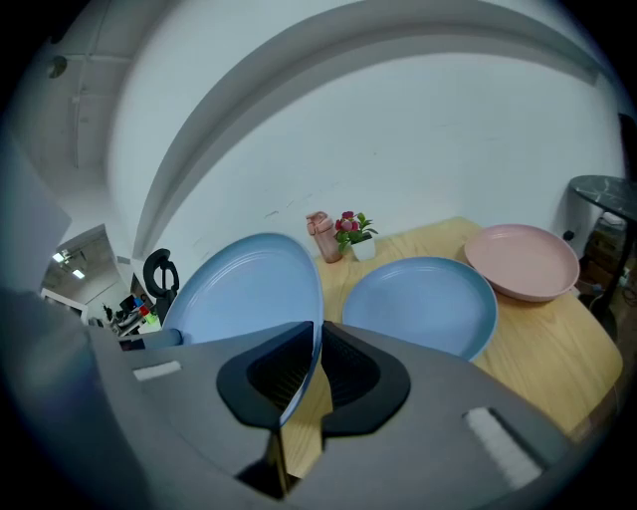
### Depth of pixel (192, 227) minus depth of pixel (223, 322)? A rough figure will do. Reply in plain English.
The extra depth of pixel (192, 227) over pixel (223, 322) is 62 cm.

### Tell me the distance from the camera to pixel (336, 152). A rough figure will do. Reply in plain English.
From the lens, pixel (336, 152) is about 45 cm away.

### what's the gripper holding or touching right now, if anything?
it's holding a blue plate by the edge.

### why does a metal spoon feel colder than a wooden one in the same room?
metal conducts heat away from your hand faster than wood does.

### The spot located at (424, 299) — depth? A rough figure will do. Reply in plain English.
From the lens, the spot located at (424, 299) is about 23 cm away.

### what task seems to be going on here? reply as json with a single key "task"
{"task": "moving plates around at a wooden table"}

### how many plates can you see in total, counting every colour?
three plates

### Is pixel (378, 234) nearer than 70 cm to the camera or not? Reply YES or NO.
YES

